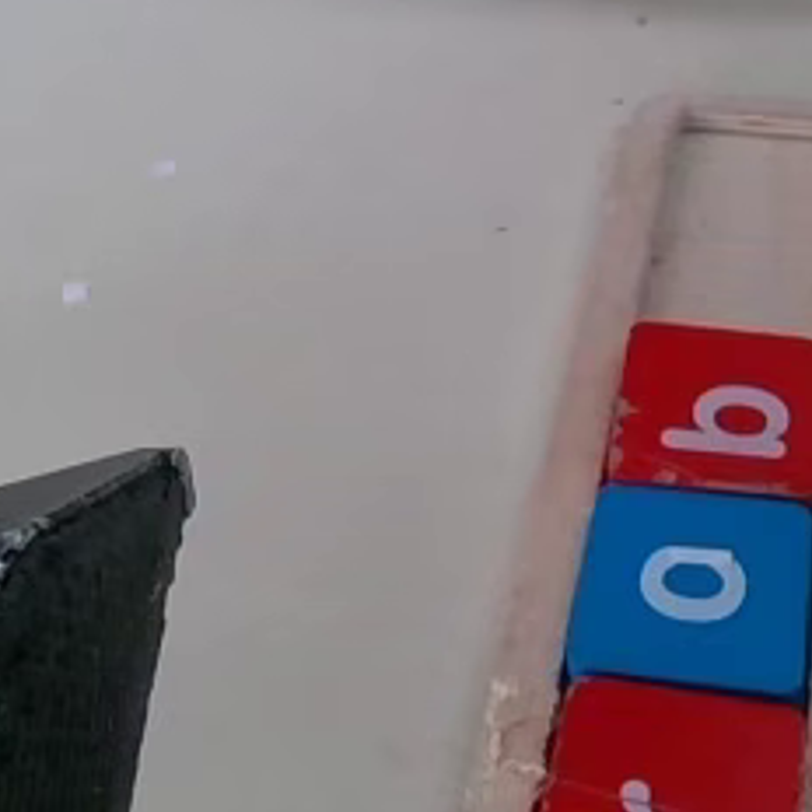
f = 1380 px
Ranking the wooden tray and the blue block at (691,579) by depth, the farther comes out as the wooden tray.
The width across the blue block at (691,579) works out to 3.2cm.
